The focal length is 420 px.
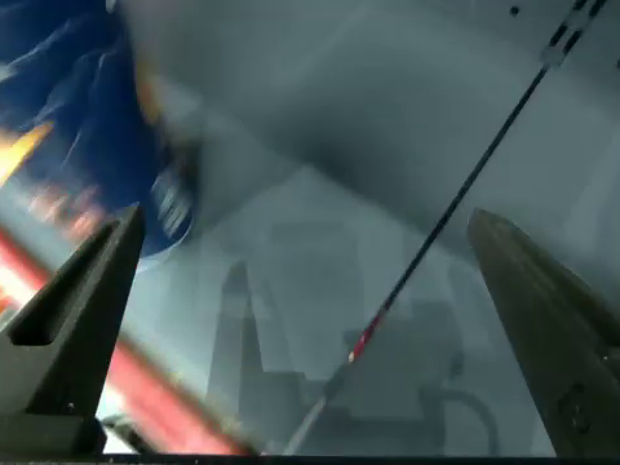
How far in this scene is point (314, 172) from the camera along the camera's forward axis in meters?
0.24

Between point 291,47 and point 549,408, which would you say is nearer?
point 549,408

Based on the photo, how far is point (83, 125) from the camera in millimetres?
124

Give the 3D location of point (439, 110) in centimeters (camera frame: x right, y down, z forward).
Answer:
(8.0, -7.6, 27.0)

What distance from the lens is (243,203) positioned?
0.760 ft

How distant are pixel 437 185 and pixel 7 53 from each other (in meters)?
0.21

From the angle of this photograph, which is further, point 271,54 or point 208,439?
point 271,54

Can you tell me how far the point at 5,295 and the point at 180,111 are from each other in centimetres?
14.3

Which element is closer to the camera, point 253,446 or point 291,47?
point 253,446

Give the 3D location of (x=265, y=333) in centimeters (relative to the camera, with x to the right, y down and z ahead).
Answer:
(-2.1, 4.8, 19.7)

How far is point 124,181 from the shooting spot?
6.07 inches

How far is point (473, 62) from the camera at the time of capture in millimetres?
291

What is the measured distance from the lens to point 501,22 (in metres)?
0.29

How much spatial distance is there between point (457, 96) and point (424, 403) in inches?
7.43

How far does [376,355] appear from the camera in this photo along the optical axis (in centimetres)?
19.7

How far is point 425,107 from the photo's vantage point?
0.887 feet

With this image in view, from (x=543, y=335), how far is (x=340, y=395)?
0.12m

